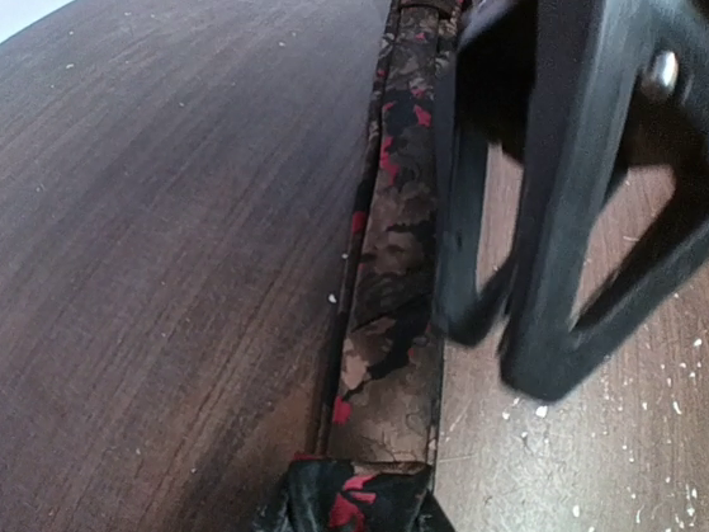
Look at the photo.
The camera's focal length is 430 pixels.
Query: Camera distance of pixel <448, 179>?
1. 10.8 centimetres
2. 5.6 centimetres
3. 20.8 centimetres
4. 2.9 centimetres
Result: 1
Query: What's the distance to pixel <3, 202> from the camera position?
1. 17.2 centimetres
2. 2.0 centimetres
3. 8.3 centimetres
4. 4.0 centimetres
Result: 1
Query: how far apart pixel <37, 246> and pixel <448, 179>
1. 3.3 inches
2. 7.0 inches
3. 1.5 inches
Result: 2
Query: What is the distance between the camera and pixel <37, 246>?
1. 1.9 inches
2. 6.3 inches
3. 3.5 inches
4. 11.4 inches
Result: 2
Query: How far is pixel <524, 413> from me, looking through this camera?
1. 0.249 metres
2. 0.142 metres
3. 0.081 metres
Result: 2
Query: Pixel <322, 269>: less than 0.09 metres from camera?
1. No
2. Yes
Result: 1
